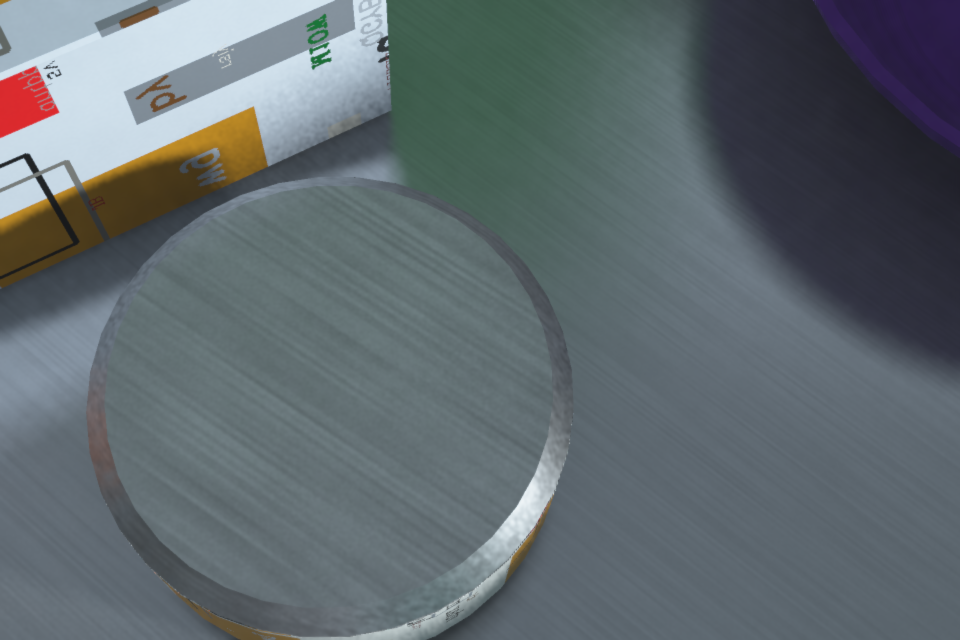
Relative to the can at pixel <331, 412>, the spot at <322, 171> is further back by six centimetres.
In this image, the depth of the spot at <173, 421> is roughly twenty-two centimetres.
From where the picture was taken, the spot at <198, 229> is about twenty-three centimetres away.
